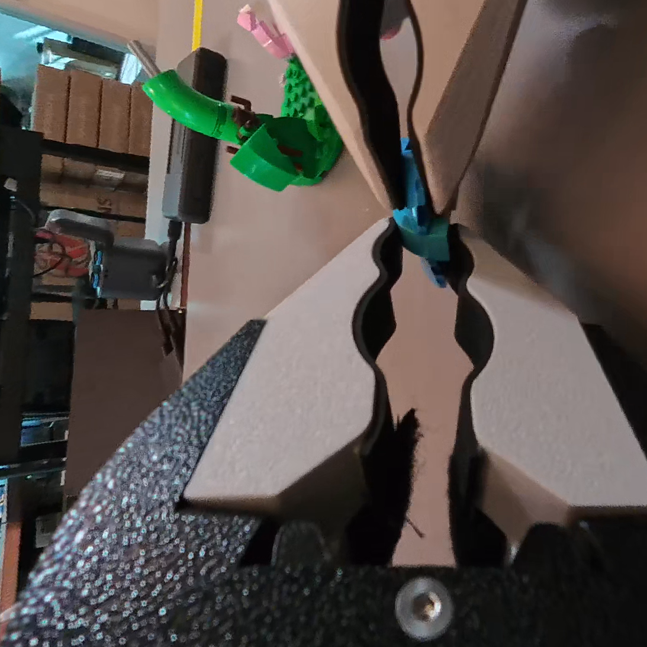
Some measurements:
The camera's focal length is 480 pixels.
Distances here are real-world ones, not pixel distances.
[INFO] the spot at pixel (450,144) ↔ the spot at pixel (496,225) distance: 4.9 cm
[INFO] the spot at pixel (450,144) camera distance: 10.0 cm
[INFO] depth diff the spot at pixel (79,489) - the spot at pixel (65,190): -330.6 cm
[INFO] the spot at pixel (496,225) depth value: 14.0 cm
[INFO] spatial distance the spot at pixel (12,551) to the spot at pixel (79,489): 121.9 cm
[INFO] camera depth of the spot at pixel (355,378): 8.4 cm
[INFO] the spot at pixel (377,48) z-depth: 10.7 cm
